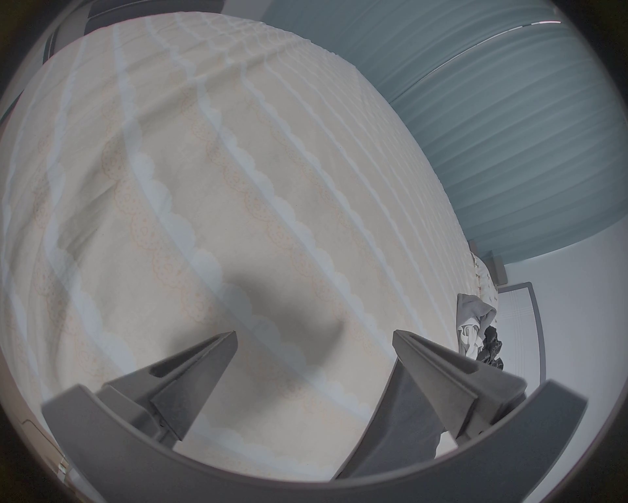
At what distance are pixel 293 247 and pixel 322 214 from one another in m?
0.049

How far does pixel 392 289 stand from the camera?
0.203 meters

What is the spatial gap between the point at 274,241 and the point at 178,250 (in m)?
0.068

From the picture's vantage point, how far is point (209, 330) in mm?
88

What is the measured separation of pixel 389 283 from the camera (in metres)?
0.201

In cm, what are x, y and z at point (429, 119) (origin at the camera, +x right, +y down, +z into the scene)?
(82.0, -92.1, 84.3)

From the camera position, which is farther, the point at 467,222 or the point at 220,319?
the point at 467,222

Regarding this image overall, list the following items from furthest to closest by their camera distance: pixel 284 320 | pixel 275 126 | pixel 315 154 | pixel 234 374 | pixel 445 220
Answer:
pixel 445 220 → pixel 315 154 → pixel 275 126 → pixel 284 320 → pixel 234 374

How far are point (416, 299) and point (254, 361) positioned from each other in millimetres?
247

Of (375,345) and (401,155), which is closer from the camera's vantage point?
(375,345)

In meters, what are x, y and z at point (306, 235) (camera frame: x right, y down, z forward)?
(-0.005, -0.014, 0.149)

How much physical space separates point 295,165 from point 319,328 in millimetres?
155

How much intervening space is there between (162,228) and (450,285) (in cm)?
58.1

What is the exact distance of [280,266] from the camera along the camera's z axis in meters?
0.127

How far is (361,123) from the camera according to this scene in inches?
12.11

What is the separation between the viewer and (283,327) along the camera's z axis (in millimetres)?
116

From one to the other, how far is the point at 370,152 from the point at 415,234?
0.179m

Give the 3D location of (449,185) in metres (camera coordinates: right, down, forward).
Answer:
(1.058, -0.502, 1.035)

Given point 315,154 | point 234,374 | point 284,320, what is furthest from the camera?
point 315,154

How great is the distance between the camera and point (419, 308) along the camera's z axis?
0.238 metres

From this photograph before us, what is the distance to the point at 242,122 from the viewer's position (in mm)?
137

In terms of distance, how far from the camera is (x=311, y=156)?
180mm

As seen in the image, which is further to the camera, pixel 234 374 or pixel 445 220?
pixel 445 220
